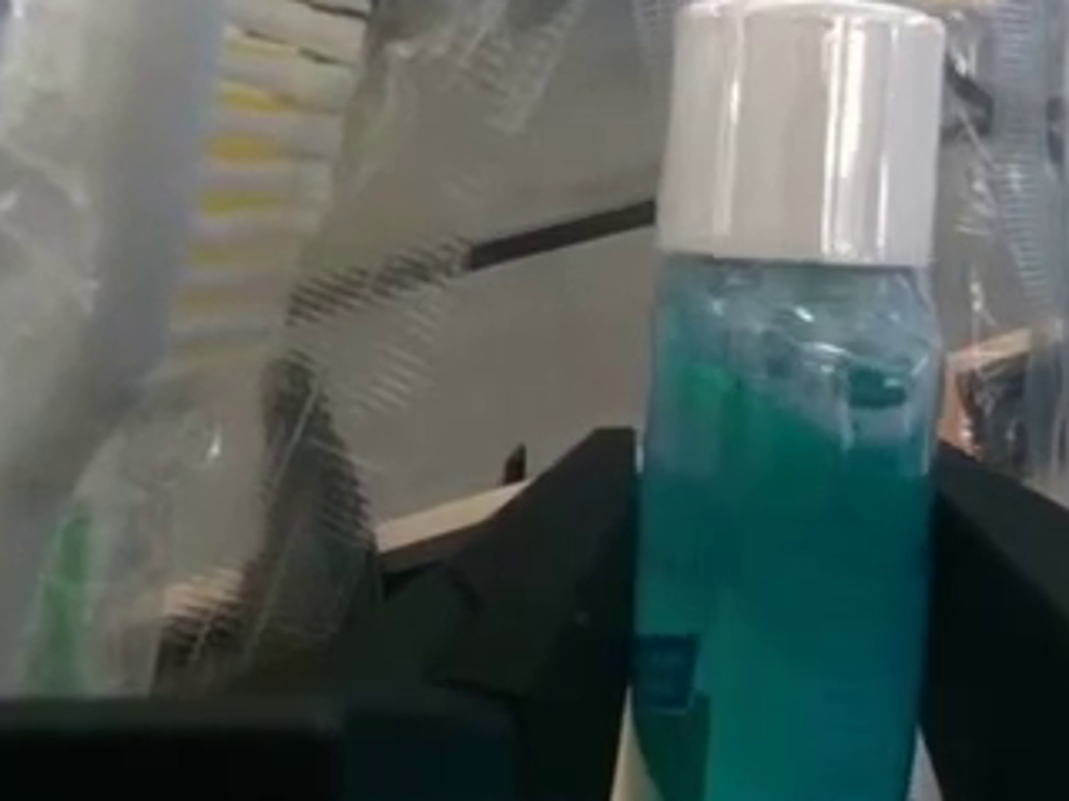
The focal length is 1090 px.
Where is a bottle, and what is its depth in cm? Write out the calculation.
Location: (799, 336)
Edges: (647, 429), (934, 444)
Span in pixels = √((934 - 647)² + (444 - 429)²) = 287 px
True span ≈ 2.3 cm
Distance = focal length × true span / span in pixels = 1090 × 2.3 / 287 = 8.7 cm
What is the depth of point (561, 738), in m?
0.066
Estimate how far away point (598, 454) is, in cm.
9.7
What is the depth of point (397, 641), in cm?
6.4
